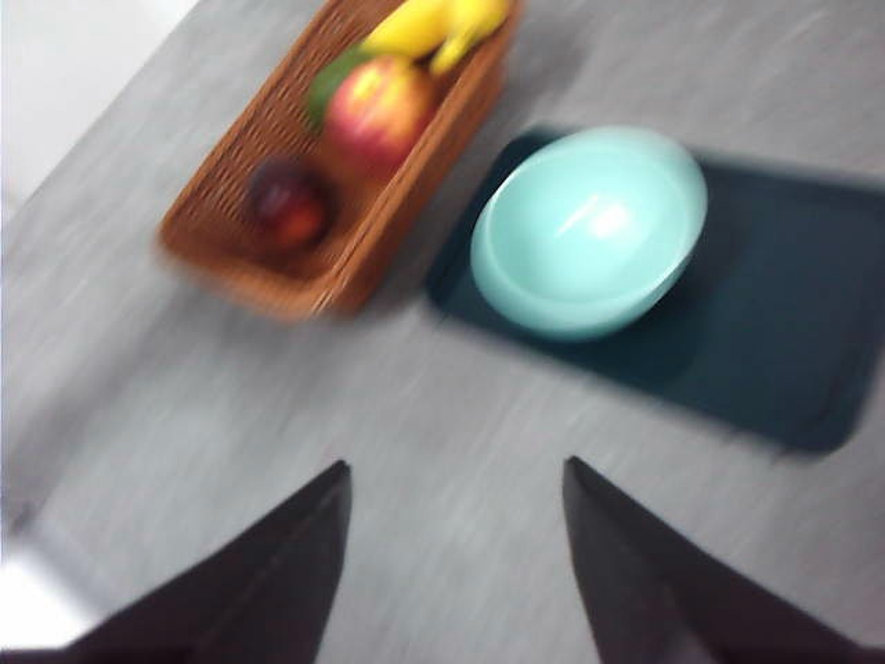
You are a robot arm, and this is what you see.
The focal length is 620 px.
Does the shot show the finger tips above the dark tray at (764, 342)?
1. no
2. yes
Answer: 1
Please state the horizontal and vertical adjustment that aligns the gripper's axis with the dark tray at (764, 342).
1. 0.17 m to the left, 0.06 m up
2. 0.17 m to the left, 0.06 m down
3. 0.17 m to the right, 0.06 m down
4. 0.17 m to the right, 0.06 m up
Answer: 3
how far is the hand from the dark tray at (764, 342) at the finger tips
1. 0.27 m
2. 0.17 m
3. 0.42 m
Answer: 1
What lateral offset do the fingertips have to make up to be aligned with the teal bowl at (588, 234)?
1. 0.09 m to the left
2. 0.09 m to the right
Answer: 2
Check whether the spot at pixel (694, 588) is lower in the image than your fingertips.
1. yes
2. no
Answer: 1
